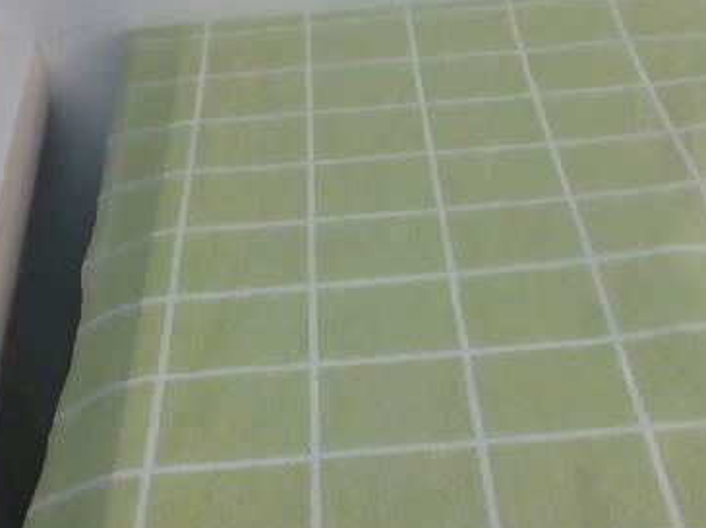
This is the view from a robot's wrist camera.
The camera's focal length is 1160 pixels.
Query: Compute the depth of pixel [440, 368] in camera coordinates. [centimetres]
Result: 38.3 cm or so.
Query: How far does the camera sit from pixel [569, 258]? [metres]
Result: Around 0.426 m.
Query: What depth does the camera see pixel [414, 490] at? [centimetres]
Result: Estimated at 34.2 cm.
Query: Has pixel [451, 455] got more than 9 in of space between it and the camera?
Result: Yes.
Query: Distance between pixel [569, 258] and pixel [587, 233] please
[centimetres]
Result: Straight line: 1.7 cm.
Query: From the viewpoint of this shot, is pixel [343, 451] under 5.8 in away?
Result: No.
